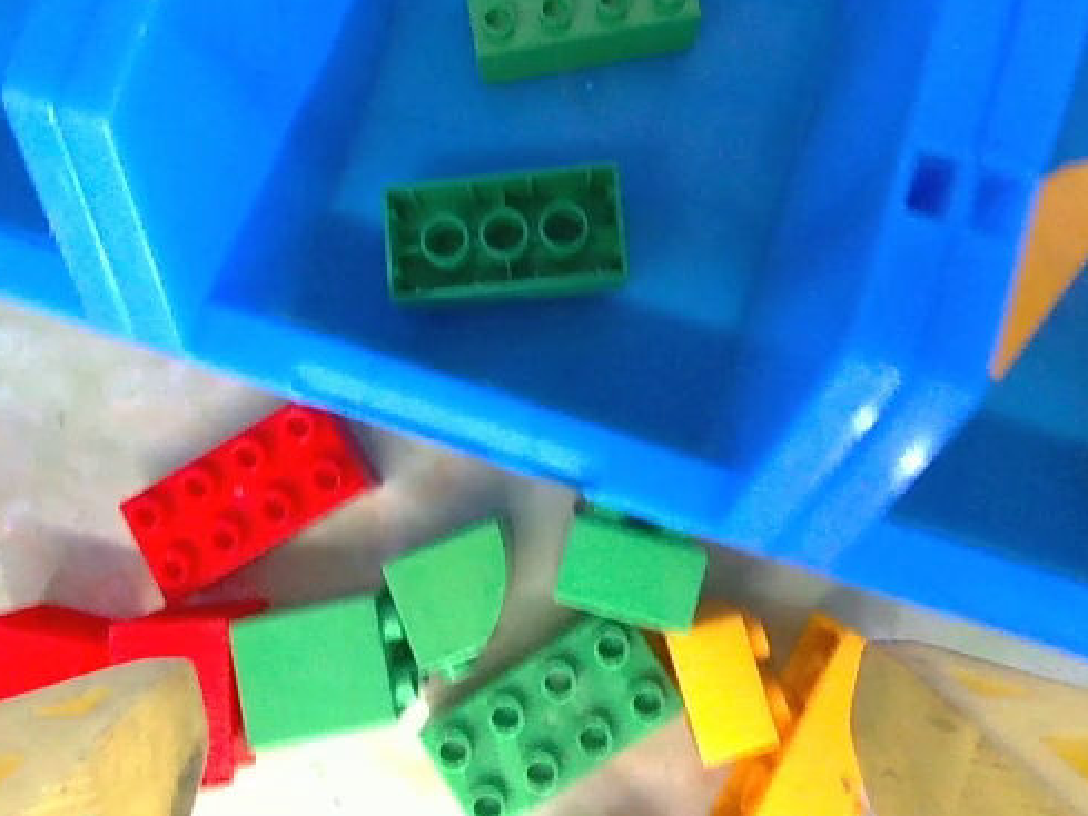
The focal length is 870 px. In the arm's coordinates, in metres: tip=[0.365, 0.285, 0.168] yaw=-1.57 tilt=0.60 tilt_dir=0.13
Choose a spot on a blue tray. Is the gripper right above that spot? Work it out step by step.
Blue tray: at (461, 385)
Where the gripper would land: (566, 587)
Gap right in the picture ~ -0.022 m
Gap up in the picture ~ 0.046 m
Picture right, in the arm's axes = (cos(yaw), sin(yaw)) = (cos(-1.57), sin(-1.57)) = (0.001, -1.000)
Picture up, in the arm's axes = (-sin(yaw), cos(yaw)) = (1.000, 0.001)
Move = gap right * picture right + gap up * picture up = -0.022 * (0.001, -1.000) + 0.046 * (1.000, 0.001) = (0.046, 0.022) m
Goal = tip + move = (0.365, 0.285) + (0.046, 0.022) = (0.411, 0.307) m
Length of the move = sqrt(0.046**2 + 0.022**2) = 0.051 m
Lined up (within 0.02 m)? 0.051 >= 0.02, so no
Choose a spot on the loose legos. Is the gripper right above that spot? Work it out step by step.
Loose legos: at (314, 668)
Where the gripper would land: (566, 587)
Gap right in the picture ~ -0.064 m
Gap up in the picture ~ -0.021 m
Picture right, in the arm's axes = (cos(yaw), sin(yaw)) = (cos(-1.57), sin(-1.57)) = (0.001, -1.000)
Picture up, in the arm's axes = (-sin(yaw), cos(yaw)) = (1.000, 0.001)
Move = gap right * picture right + gap up * picture up = -0.064 * (0.001, -1.000) + (-0.021) * (1.000, 0.001) = (-0.021, 0.064) m
Goal = tip + move = (0.365, 0.285) + (-0.021, 0.064) = (0.344, 0.349) m
Length of the move = sqrt((-0.021)**2 + 0.064**2) = 0.067 m
Lined up (within 0.02 m)? 0.067 >= 0.02, so no
